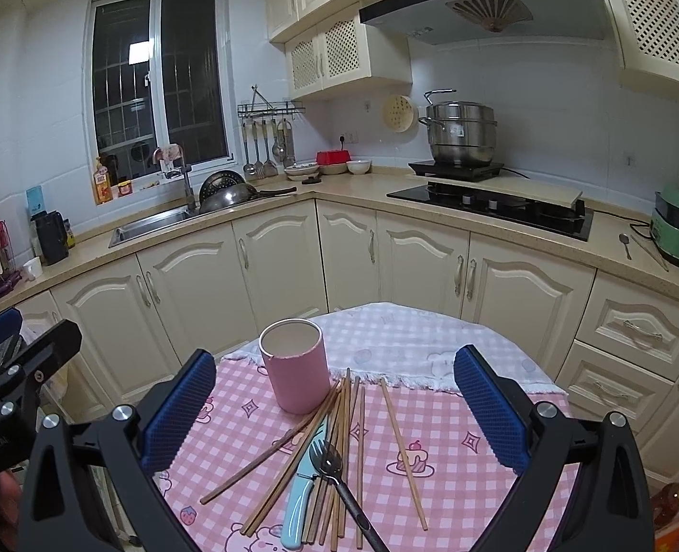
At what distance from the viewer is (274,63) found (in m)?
1.54

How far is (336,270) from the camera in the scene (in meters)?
1.49

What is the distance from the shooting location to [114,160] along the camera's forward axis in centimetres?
123.2

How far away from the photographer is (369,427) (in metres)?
0.35

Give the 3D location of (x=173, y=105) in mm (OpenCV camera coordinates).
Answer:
(-991, -1005, 1340)

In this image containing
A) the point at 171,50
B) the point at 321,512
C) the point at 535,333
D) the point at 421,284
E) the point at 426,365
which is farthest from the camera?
the point at 171,50

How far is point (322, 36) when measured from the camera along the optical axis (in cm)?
125.5

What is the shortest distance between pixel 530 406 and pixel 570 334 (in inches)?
33.13

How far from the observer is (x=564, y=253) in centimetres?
60.2

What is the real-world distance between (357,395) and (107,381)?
1274 mm

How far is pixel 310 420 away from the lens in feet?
1.20

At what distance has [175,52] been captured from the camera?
119.2 cm

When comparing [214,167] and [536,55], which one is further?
[214,167]

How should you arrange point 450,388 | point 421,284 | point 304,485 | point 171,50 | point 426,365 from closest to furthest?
point 304,485
point 450,388
point 426,365
point 421,284
point 171,50

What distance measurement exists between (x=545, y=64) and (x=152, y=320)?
2.00m

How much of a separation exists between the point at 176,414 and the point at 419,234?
1.00m

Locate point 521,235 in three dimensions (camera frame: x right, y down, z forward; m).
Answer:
(0.496, -0.107, 0.690)

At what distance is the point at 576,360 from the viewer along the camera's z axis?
0.64 meters

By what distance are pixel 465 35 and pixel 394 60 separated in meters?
0.40

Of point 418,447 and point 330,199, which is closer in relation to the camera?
point 418,447

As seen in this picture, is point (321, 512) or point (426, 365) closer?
point (321, 512)

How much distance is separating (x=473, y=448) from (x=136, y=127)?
1.97 metres

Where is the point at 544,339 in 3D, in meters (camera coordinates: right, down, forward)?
(0.615, 0.196, 0.717)
